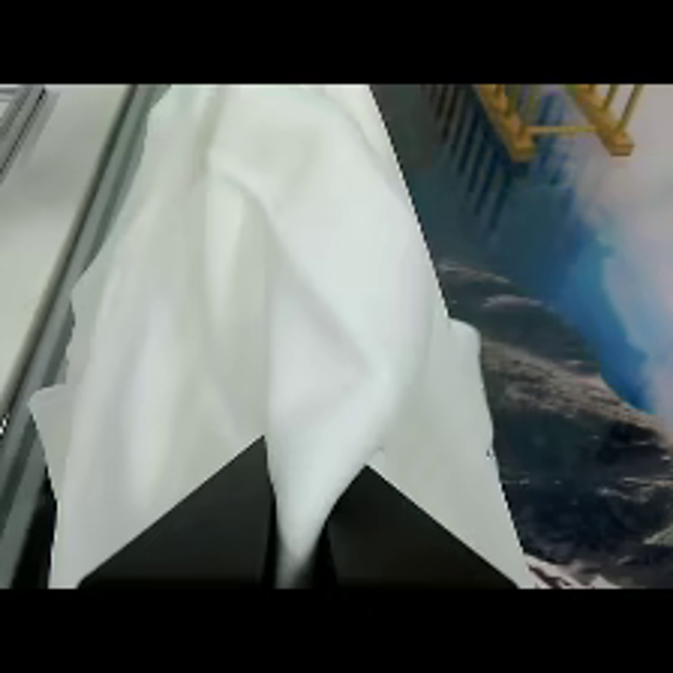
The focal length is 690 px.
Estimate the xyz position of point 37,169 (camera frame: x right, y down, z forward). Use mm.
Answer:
(-246, -196, 667)

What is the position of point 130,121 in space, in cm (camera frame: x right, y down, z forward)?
(-17.2, -26.8, 73.6)

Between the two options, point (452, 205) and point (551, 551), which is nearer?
point (551, 551)

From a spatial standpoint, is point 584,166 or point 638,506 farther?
point 584,166

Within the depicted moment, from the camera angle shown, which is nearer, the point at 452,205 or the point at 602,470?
the point at 602,470

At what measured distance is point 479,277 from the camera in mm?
621

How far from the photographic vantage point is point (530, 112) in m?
0.779

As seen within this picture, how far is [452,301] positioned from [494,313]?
3.7cm

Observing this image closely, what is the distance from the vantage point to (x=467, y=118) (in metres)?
0.785

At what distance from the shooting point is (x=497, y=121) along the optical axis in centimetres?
75.6

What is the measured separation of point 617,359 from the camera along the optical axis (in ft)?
1.831

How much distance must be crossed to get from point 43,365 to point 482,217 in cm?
43.2

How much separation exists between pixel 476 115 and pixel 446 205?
17.1cm

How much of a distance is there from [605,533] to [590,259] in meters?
0.286

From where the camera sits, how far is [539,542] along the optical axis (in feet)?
1.481

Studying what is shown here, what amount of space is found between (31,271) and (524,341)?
41.4cm

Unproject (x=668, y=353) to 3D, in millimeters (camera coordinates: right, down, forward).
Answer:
(307, -16, 562)

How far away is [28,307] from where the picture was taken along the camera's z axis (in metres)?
0.545

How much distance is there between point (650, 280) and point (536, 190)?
0.151 meters

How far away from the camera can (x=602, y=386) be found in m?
0.539

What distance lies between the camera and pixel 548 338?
0.574m
